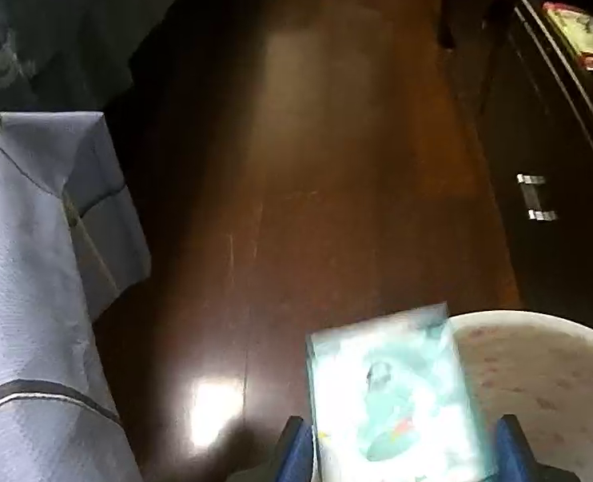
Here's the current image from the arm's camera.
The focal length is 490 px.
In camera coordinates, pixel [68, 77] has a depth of 61.7 cm.
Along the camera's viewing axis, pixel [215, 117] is 102.8 cm out.
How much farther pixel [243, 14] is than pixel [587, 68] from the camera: 84.4 cm.
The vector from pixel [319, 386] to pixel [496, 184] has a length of 76.1 cm.
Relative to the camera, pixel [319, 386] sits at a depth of 12.7 cm.
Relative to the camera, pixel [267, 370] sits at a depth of 67.1 cm.
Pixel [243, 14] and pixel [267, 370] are 108.9 cm apart.
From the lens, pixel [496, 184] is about 79.5 cm away.
